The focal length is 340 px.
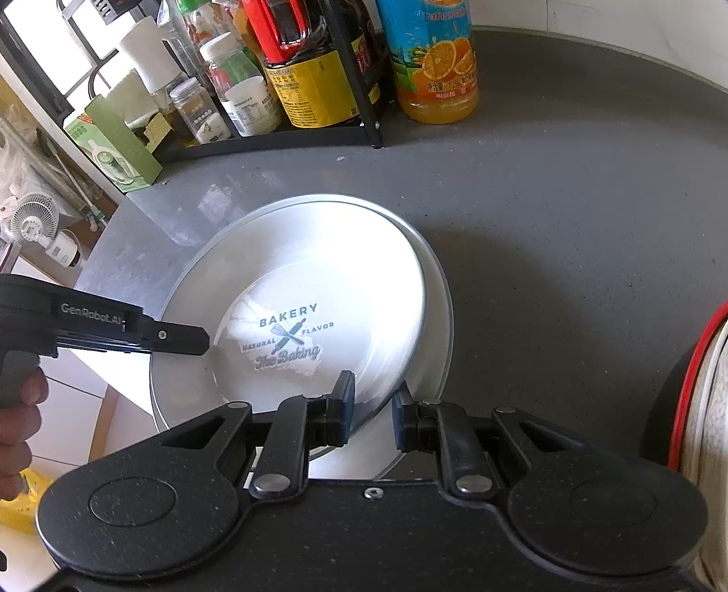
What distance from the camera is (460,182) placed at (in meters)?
0.275

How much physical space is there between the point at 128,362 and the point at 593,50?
64.4cm

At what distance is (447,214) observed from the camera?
26.5cm

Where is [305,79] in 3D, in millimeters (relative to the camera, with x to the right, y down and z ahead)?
(-53, -188, 250)

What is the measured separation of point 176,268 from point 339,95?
25.1 centimetres

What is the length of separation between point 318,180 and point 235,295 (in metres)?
0.168

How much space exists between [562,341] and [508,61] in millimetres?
355

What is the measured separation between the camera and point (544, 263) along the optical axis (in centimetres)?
22.5

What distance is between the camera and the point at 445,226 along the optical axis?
26.0 cm

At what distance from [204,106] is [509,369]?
0.430 metres

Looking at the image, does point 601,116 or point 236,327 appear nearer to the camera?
point 236,327

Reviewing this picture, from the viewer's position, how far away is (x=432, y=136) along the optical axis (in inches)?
11.98

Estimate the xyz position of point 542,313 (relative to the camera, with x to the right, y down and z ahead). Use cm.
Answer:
(12.3, 1.2, 21.2)

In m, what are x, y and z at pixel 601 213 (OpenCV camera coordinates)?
(0.195, -0.069, 0.225)

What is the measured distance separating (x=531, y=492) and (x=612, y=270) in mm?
228

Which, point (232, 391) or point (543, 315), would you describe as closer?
point (232, 391)

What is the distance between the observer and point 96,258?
16.58 inches

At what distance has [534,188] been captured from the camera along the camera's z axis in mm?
251

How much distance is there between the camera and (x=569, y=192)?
9.44 inches

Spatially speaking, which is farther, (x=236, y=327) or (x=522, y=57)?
(x=522, y=57)

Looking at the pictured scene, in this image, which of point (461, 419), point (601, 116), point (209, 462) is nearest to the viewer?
point (209, 462)

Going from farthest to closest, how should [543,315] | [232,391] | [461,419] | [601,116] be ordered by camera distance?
1. [601,116]
2. [543,315]
3. [232,391]
4. [461,419]

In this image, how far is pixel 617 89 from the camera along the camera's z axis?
0.886 ft
